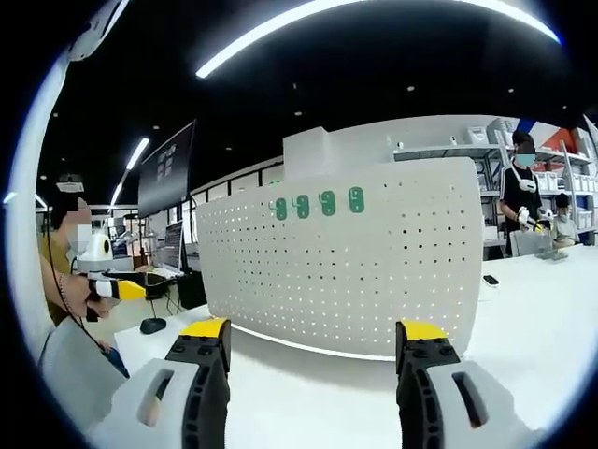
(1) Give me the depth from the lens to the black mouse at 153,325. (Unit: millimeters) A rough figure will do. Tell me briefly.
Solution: It's about 411mm away.
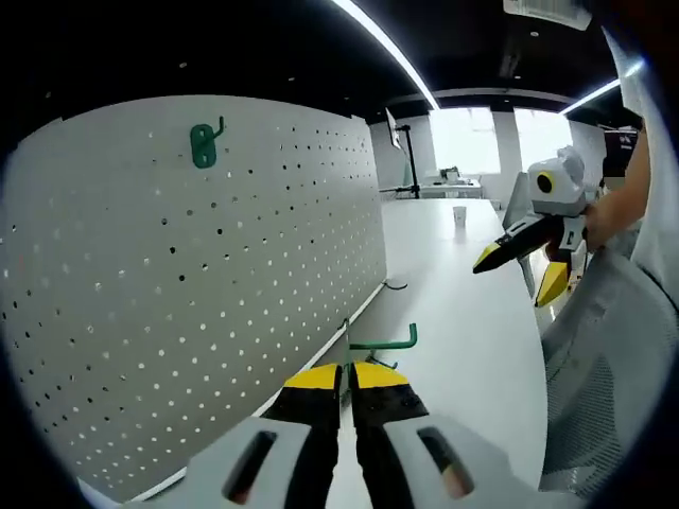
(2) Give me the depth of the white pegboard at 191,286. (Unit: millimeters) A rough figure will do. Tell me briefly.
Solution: It's about 168mm away.
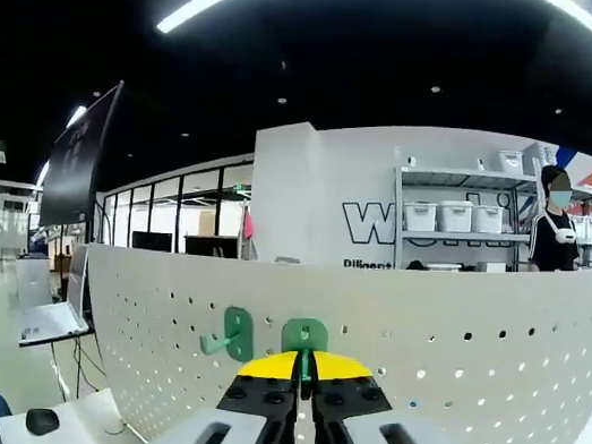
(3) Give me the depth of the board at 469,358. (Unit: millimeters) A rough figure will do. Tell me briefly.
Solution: It's about 100mm away.
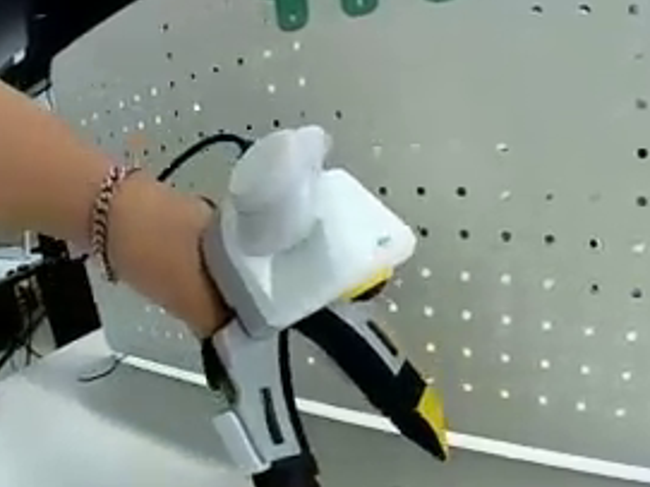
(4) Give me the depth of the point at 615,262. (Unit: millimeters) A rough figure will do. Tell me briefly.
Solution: It's about 247mm away.
